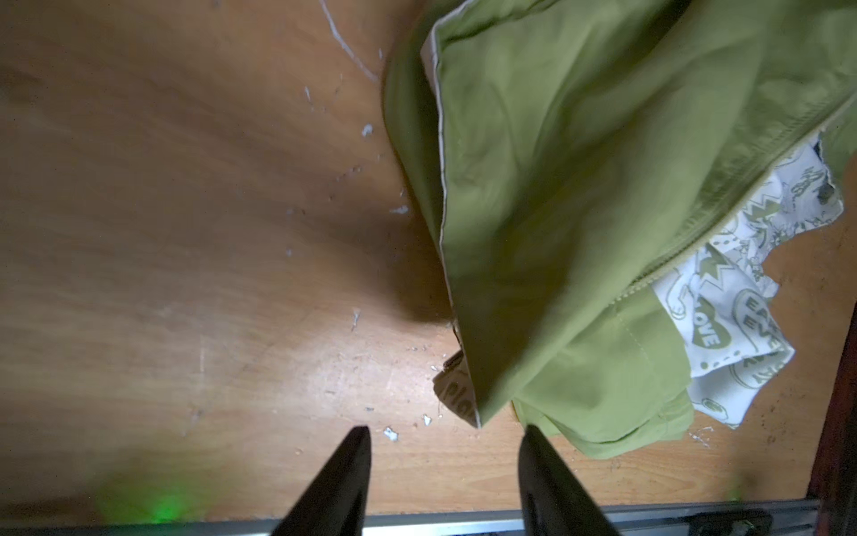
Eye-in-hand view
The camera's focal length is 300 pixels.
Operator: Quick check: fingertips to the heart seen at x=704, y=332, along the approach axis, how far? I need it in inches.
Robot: approximately 3.2 inches
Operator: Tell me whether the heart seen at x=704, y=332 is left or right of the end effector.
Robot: right
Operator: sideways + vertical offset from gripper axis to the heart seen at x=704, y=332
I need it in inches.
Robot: 6.2 inches right and 0.9 inches down
